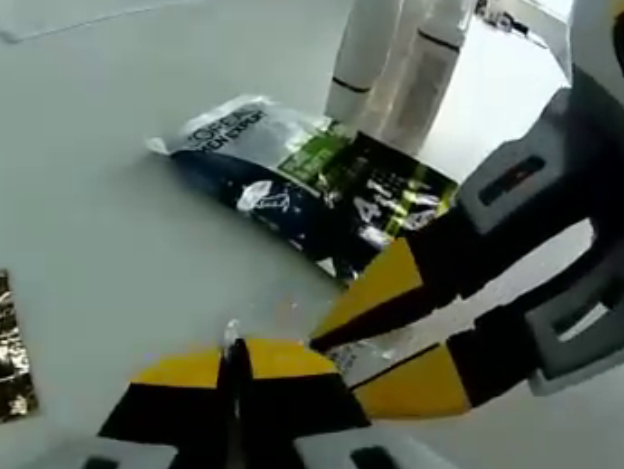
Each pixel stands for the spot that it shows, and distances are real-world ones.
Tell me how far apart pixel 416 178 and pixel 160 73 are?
0.197 metres

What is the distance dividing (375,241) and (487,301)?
69mm

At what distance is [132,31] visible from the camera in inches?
11.66

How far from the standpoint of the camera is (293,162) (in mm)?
206

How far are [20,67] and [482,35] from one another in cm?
91.0

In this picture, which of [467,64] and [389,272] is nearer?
[389,272]

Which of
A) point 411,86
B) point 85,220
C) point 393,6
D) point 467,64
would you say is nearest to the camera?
point 85,220

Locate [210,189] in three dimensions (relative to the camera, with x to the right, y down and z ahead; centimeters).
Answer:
(-4.8, -2.1, 17.6)

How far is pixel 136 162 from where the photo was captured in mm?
179

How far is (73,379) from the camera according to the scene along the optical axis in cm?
10.3

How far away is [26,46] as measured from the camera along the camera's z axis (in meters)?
0.235

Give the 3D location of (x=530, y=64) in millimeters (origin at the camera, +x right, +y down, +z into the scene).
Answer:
(520, -341, 702)

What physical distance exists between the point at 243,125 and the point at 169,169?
0.201 feet

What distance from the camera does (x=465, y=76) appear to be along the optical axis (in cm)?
43.7

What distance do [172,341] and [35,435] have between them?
60mm

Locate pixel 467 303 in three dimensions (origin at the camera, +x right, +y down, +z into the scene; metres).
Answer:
(0.077, 0.036, 0.176)

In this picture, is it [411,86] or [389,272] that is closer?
[389,272]

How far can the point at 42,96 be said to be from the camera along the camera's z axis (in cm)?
19.4

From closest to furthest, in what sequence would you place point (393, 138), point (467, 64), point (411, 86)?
1. point (411, 86)
2. point (393, 138)
3. point (467, 64)

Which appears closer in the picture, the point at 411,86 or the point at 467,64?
the point at 411,86

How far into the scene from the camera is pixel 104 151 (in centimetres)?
17.8

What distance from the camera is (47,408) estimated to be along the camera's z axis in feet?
0.305

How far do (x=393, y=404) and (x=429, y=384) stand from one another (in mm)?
12
